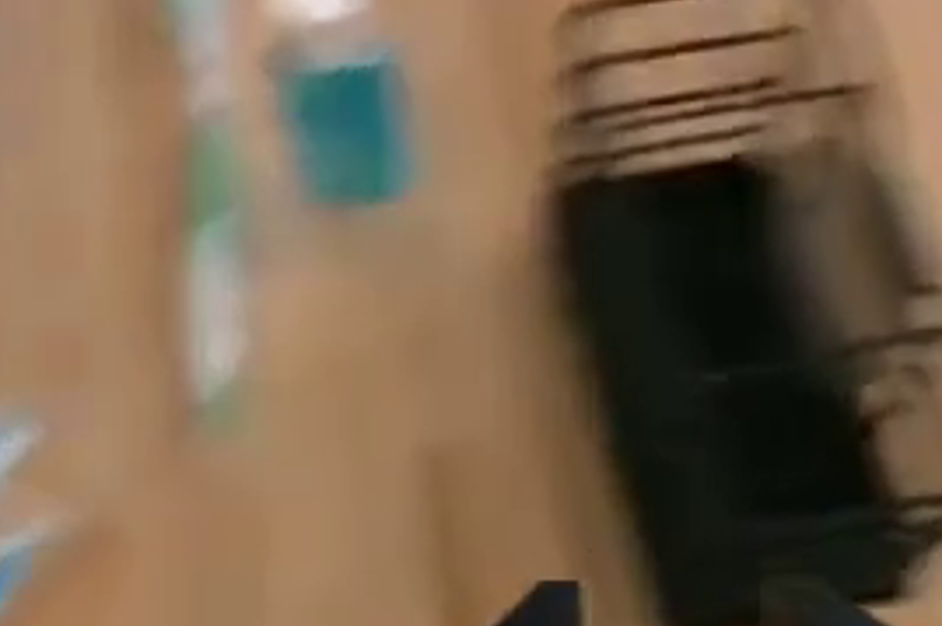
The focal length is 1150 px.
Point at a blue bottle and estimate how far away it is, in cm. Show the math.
Pixel: (337, 71)
Endpoints: (282, 94), (402, 67)
Span in the image = sqrt((402 - 282)^2 + (94 - 67)^2) = 123 px
Actual span ≈ 3.5 cm
Depth = focal length * actual span / span in the image = 1150 * 3.5 / 123 = 32.7 cm
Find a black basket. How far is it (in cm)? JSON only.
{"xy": [768, 313], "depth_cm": 36.8}
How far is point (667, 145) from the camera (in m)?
0.372
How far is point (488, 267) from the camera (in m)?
0.381
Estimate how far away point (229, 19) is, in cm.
41.1
